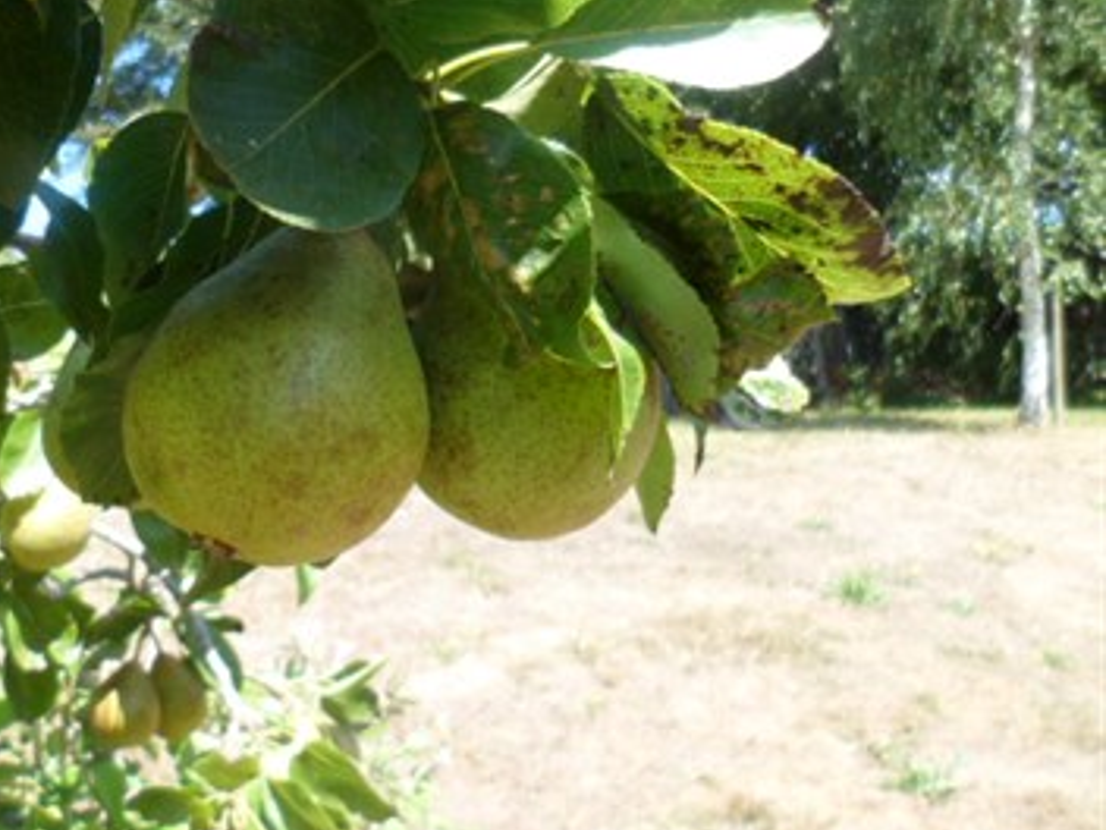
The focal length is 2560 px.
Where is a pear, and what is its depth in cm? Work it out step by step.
Location: (281, 400)
Edge pixels: (218, 542), (356, 234)
Apparent span = √((356 − 218)² + (542 − 234)²) = 338 px
True span ≈ 8.4 cm
Depth = focal length × true span / apparent span = 2560 × 8.4 / 338 = 63.6 cm
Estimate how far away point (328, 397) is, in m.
0.635
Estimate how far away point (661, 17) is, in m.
0.637
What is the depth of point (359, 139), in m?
0.617
